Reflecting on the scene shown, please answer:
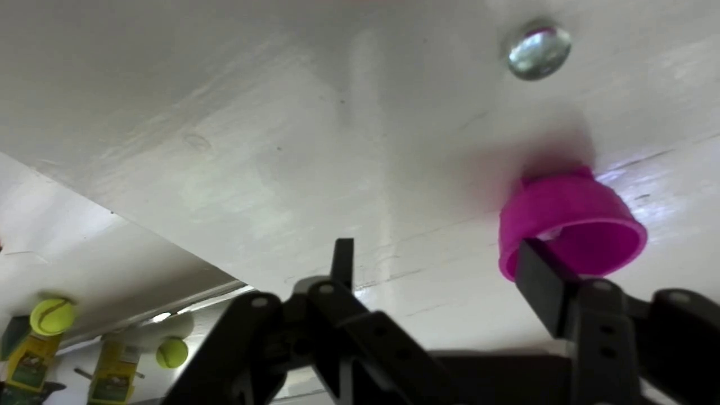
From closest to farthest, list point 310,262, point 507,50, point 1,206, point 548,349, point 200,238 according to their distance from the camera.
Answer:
point 507,50 < point 200,238 < point 310,262 < point 548,349 < point 1,206

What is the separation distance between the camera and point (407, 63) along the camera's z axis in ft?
0.44

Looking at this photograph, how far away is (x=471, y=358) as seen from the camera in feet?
0.31

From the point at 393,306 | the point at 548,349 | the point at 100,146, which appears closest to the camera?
the point at 100,146

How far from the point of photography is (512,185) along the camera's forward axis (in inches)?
7.37

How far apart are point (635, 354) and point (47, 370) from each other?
1.00 metres

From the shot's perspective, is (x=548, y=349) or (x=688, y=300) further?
(x=548, y=349)

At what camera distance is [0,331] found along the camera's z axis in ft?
2.69

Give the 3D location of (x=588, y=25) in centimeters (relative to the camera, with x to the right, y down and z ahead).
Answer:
(6.9, -5.5, 12.6)

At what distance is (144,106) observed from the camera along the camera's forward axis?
0.15 meters

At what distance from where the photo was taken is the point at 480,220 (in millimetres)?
209

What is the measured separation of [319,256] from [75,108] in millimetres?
134

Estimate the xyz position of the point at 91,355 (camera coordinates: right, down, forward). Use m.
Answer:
(-0.603, 0.333, 0.919)

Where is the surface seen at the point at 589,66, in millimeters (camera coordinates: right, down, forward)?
(76, -47, 138)

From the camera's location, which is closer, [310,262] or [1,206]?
[310,262]

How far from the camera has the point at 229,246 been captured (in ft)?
0.74

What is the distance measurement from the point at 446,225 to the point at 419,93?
0.09m

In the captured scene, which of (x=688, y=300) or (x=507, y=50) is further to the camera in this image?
(x=507, y=50)

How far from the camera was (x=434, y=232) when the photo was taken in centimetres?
21.7

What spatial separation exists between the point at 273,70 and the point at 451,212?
11.1cm

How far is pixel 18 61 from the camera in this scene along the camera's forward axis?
0.13 meters

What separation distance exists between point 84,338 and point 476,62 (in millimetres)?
1001

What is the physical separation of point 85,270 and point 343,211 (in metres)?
0.63
